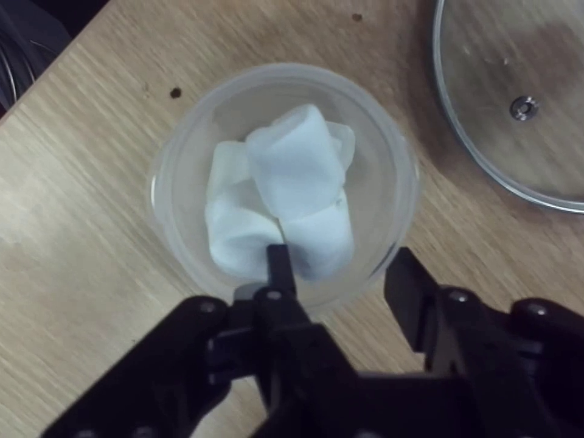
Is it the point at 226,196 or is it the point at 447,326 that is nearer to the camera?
the point at 447,326

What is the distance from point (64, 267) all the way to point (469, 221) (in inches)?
8.00

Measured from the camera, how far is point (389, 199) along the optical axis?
0.672 feet

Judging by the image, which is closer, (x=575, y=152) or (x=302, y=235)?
(x=302, y=235)

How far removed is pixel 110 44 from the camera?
19.9 centimetres

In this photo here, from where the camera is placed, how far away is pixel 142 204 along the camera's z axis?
21.3 centimetres

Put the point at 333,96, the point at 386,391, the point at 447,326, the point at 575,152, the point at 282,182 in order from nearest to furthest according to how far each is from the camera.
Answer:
the point at 386,391 < the point at 447,326 < the point at 282,182 < the point at 333,96 < the point at 575,152

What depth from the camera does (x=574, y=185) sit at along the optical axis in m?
0.228

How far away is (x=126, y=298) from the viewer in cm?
22.0

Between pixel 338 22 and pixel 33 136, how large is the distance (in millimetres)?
152

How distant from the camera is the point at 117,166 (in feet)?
0.685

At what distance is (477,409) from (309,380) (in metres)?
0.030

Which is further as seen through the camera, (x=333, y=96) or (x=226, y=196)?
(x=333, y=96)

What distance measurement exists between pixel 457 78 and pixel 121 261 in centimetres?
18.4

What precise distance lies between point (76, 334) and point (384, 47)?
0.207 metres

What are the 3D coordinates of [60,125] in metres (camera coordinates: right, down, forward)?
(-0.109, -0.044, 0.203)

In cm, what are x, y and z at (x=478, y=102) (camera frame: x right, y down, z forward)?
(8.7, -5.5, 21.8)

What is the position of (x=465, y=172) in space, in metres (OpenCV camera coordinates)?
(0.084, -0.023, 0.224)

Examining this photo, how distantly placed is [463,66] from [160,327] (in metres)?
0.183

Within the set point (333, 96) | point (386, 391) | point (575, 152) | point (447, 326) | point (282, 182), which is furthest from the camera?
point (575, 152)

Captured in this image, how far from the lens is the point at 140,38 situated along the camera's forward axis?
20.0 centimetres

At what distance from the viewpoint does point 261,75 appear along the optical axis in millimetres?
196

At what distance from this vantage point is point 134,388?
0.087 m
